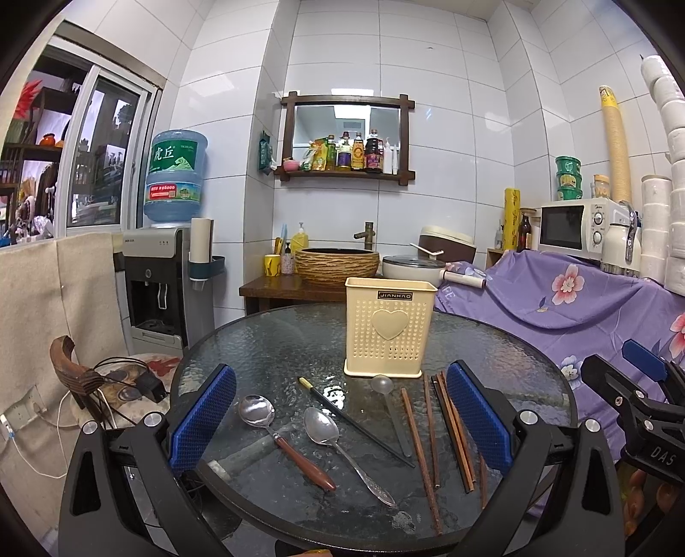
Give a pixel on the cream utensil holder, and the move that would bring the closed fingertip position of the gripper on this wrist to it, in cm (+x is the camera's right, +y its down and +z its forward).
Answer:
[388,328], offset (7.3, 2.8, 26.9)

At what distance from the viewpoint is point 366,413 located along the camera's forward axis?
12.88 inches

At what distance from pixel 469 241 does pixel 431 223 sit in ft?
0.887

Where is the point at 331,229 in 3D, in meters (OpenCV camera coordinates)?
(-0.059, -0.328, 1.436)

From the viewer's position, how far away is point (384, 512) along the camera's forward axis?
0.170m

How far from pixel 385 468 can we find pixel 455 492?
80 millimetres

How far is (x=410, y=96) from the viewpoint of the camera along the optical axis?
1243 millimetres

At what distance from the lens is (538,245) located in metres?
1.025

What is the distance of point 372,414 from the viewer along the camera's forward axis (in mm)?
325

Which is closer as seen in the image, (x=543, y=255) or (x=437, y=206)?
(x=543, y=255)

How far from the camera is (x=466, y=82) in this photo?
3.881 ft

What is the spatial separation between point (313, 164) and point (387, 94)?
0.663m

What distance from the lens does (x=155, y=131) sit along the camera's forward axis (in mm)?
864

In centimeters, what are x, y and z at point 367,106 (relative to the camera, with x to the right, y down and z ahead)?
(14.6, -106.3, 127.4)

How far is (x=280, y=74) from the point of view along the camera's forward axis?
1.143 meters

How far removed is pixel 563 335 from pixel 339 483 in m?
0.851

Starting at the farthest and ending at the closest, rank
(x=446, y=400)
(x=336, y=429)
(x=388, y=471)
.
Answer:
(x=446, y=400)
(x=336, y=429)
(x=388, y=471)

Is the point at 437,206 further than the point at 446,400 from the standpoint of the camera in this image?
Yes
